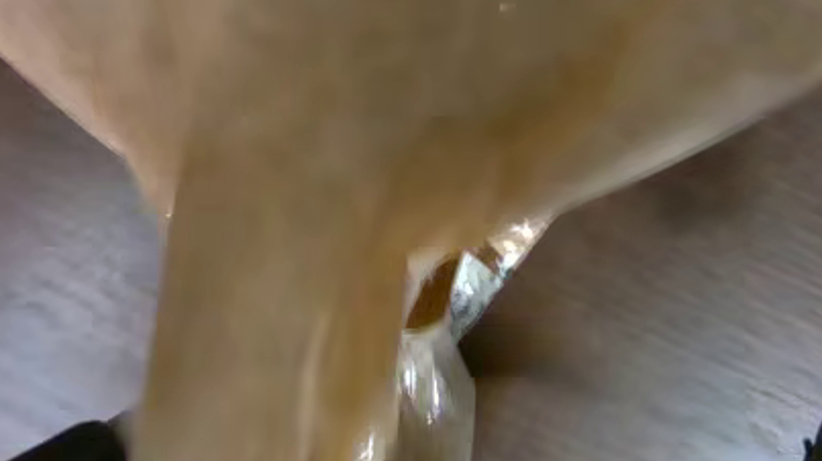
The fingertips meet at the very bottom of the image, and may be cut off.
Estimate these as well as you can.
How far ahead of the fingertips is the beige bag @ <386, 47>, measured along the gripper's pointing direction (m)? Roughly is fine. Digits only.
0.04

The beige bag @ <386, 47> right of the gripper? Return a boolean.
False

